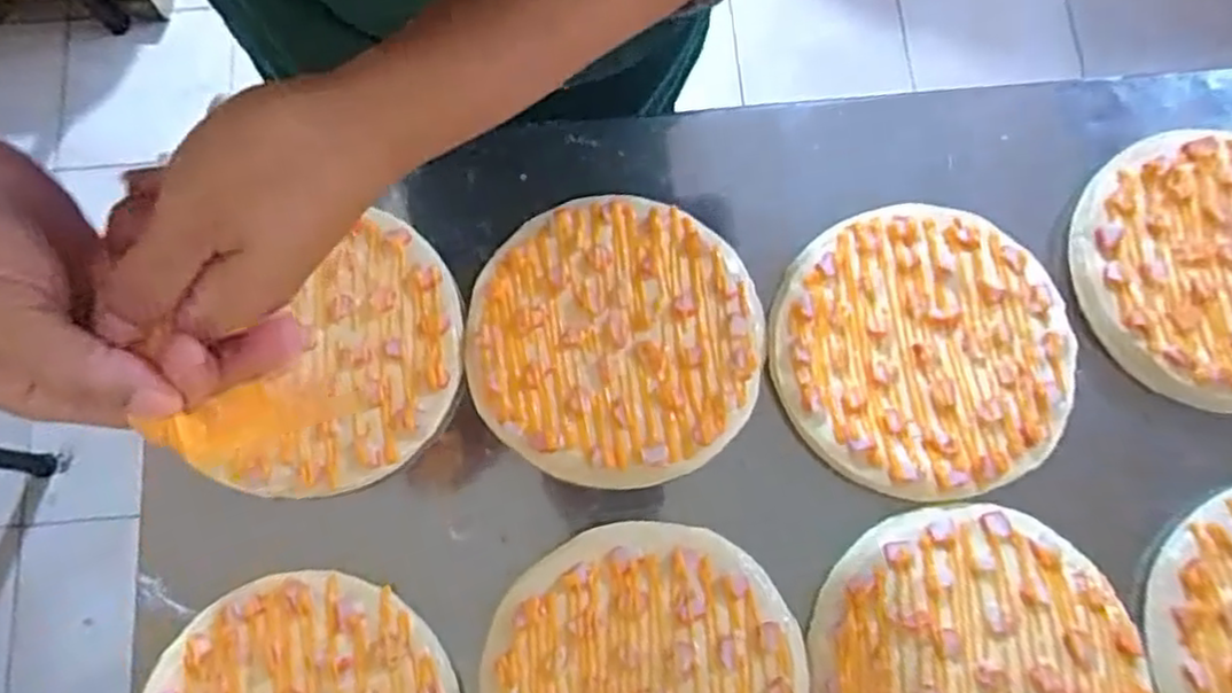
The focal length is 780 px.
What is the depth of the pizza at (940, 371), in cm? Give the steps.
Opposite edges: (768, 353), (1077, 352)
Real span: about 21.0 cm
Span in pixels = sqrt((1077 - 768)^2 + (353 - 352)^2) = 309 px
Distance from the camera = focal length * real span / span in pixels = 780 * 21.0 / 309 = 53.0 cm
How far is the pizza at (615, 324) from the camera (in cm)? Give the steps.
Opposite edges: (464, 337), (766, 339)
Real span: about 20.5 cm
Span in pixels = sqrt((766 - 464)^2 + (339 - 337)^2) = 302 px
Distance from the camera = focal length * real span / span in pixels = 780 * 20.5 / 302 = 52.9 cm
